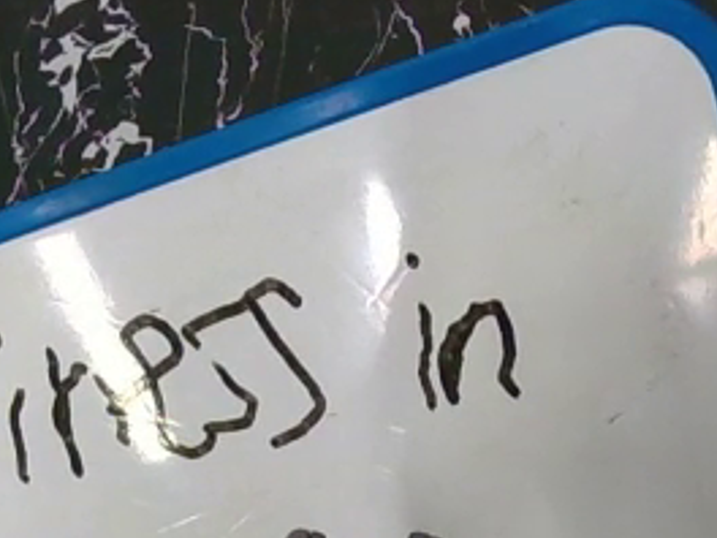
Seen from the camera, the spot at pixel (408, 123) lies at a depth of 191 millimeters.
Along the camera's viewing axis, the spot at pixel (566, 343) is 193 millimeters out.
The range from the camera to the spot at pixel (702, 161) is 183 millimeters.
In the real scene, the spot at pixel (408, 123) and the spot at pixel (702, 161) are separated by 51 millimeters, point to point.
Seen from the camera, the spot at pixel (210, 286) lies at a depth of 202 millimeters.
